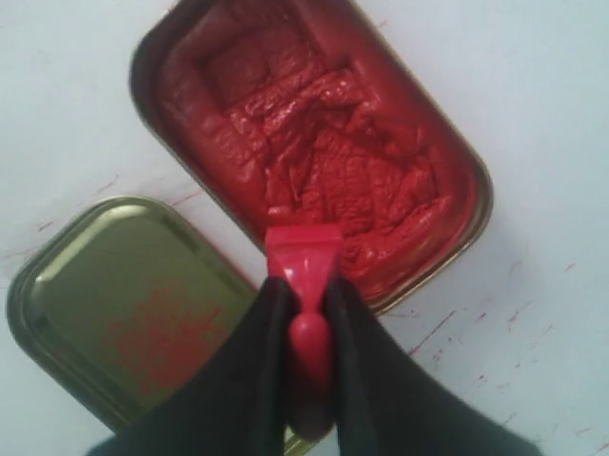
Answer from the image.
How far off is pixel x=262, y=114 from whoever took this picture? approx. 6.9 in
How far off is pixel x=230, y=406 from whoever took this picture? approx. 2.7 in
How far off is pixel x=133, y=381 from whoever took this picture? approx. 7.7 in
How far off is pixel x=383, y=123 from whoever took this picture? approx. 7.0 in
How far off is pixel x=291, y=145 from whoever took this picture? approx. 7.0 in
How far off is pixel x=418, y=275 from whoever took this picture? approx. 7.4 in
